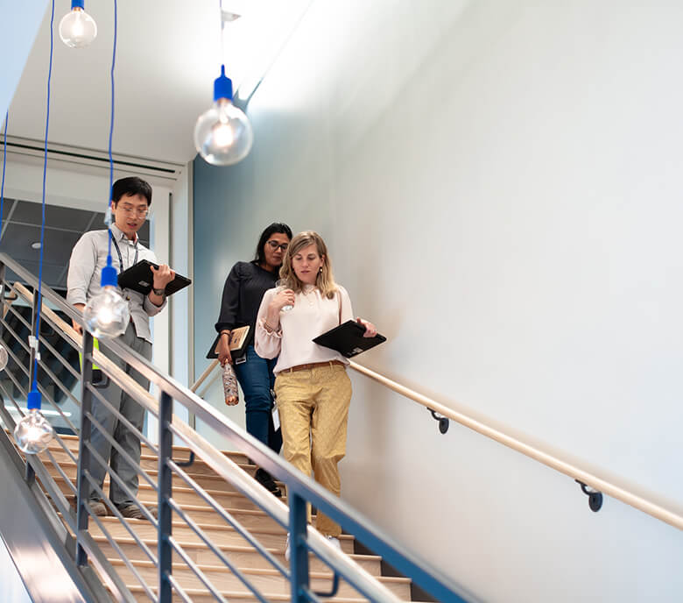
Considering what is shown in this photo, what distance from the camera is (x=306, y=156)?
516 cm

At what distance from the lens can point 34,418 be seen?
2859mm

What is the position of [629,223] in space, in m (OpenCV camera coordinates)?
(0.95, -0.26, 2.71)

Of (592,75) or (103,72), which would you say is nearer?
(592,75)

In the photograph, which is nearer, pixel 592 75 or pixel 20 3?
pixel 592 75

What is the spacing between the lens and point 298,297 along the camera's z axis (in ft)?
12.5

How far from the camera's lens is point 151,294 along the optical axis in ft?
11.8

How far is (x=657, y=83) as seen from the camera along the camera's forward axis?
264 centimetres

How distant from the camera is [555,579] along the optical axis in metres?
2.86

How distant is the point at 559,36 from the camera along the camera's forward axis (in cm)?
311

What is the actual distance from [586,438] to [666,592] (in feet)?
1.85

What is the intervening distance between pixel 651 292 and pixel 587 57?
0.93m

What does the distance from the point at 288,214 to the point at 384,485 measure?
2.06 m

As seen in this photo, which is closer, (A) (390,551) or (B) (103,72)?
(A) (390,551)

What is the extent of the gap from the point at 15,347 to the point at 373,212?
9756 millimetres

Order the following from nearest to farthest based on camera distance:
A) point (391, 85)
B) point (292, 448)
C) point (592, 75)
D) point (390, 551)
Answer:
point (390, 551), point (592, 75), point (292, 448), point (391, 85)

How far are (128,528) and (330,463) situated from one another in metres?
1.32

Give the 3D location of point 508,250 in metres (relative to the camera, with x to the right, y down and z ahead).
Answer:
(0.67, -0.21, 3.29)

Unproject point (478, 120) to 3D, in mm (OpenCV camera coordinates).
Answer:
(592, -781, 3549)

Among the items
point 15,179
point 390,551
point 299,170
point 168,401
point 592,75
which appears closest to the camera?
point 390,551

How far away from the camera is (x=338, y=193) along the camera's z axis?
15.5 ft

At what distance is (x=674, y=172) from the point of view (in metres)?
2.55

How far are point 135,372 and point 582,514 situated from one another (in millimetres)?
1890
